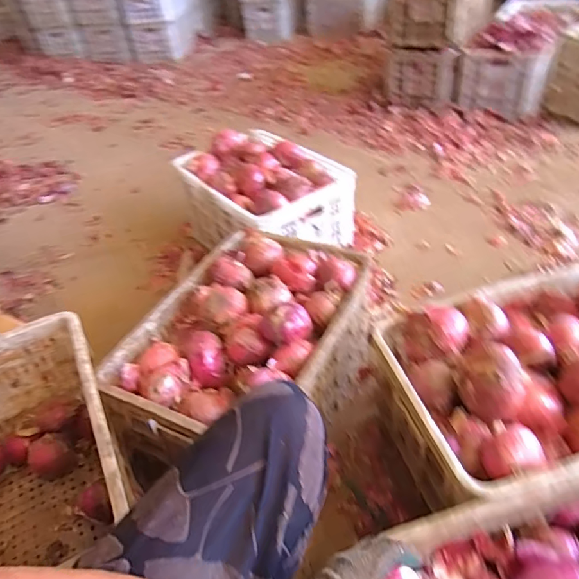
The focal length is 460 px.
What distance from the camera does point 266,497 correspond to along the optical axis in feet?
1.497

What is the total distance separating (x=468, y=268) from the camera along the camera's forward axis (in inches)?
52.48

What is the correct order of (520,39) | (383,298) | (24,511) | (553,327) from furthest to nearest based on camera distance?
(520,39)
(383,298)
(24,511)
(553,327)

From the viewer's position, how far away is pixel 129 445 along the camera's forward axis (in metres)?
0.950

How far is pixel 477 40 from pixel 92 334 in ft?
6.629

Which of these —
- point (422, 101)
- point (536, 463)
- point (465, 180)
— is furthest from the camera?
point (422, 101)

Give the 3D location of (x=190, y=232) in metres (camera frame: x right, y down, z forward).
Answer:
(-0.362, -0.207, 1.676)

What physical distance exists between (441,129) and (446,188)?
0.475 metres

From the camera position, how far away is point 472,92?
2.080m

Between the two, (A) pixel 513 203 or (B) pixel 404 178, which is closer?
(A) pixel 513 203

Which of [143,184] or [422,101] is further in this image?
[422,101]

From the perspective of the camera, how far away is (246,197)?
129.9cm

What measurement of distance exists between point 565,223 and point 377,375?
100.3 cm

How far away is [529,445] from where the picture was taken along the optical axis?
63.9cm

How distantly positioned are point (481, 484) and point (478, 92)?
194.5 cm

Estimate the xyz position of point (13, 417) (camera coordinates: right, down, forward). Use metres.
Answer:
(-0.600, 0.278, 0.999)

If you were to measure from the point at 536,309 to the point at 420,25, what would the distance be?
175.0 cm

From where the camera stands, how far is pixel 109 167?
84.62 inches

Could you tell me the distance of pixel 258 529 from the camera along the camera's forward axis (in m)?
0.449

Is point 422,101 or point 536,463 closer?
point 536,463

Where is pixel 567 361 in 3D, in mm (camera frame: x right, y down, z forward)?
(455, 117, 753)

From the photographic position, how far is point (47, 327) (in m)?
0.925

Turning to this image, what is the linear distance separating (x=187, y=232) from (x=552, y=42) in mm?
1659
